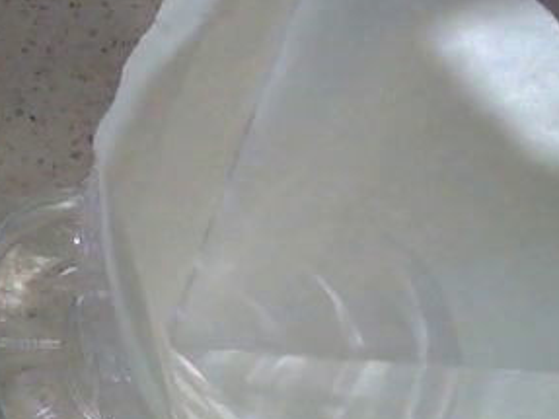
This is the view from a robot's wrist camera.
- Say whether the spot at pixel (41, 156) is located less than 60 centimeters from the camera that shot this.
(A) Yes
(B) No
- (A)
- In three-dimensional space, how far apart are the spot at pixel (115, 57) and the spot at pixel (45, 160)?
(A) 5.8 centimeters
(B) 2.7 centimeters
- (A)
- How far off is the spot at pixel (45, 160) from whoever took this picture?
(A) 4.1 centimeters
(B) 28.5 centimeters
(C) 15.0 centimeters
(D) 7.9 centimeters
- (B)
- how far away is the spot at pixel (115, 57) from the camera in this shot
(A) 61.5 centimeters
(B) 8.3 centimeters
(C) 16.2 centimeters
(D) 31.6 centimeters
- (D)
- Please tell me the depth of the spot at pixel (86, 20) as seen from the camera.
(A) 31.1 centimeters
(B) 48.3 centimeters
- (A)
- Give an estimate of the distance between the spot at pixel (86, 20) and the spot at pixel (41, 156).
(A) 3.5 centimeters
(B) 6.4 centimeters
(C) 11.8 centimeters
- (B)
